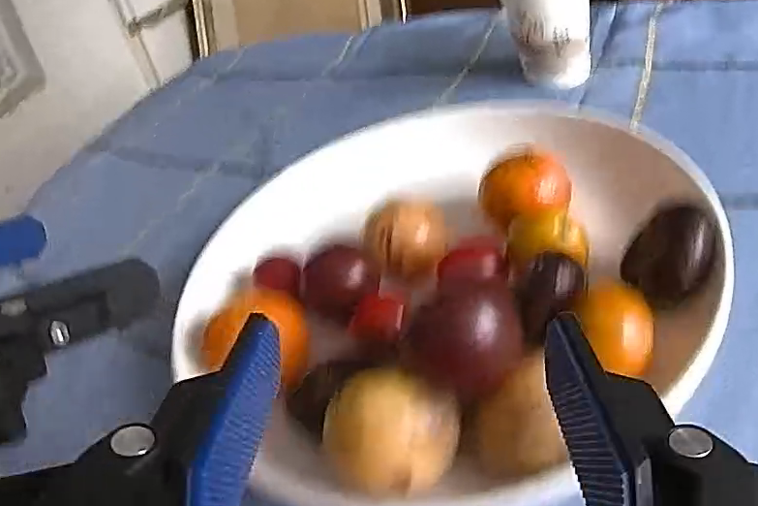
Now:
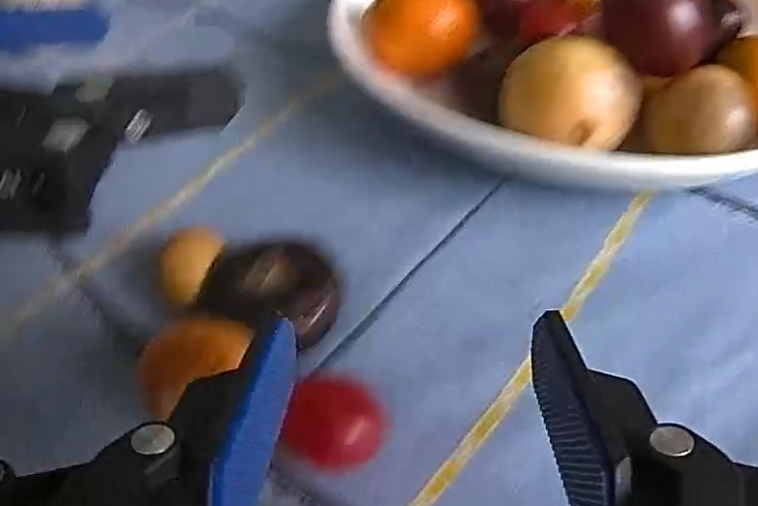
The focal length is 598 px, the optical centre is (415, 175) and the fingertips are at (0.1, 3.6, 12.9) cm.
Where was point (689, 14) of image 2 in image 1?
[494, 321]
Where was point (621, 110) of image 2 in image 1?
[439, 443]
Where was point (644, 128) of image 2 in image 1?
[471, 444]
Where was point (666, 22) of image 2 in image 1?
[472, 343]
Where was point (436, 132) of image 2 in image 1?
[266, 493]
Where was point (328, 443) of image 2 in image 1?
out of view
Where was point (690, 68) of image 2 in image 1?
[510, 373]
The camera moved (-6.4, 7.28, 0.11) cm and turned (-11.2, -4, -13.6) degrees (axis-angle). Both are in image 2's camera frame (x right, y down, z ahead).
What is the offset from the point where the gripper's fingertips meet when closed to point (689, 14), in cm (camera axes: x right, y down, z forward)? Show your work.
Match in image 1: (494, 321)
Lens distortion: too large to triangulate
Depth by eye ≈ 18.2 cm
Right of the camera ≈ 9.3 cm
Down from the camera ≈ -5.5 cm
From the fingertips = (right, down, depth) − fingertips = (9.3, -5.5, 18.2) − (0.1, 3.6, 12.9) = (9.2, -9.1, 5.3) cm
Would closing now pinch that exact spot? no
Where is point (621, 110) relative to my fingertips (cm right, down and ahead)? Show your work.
Match in image 1: (439, 443)
Lens distortion: too large to triangulate
Depth by eye ≈ 18.9 cm
Right of the camera ≈ 6.8 cm
Down from the camera ≈ -2.2 cm
From the fingertips = (right, down, depth) − fingertips = (6.8, -2.2, 18.9) − (0.1, 3.6, 12.9) = (6.7, -5.8, 6.0) cm
Would closing now pinch that exact spot? no
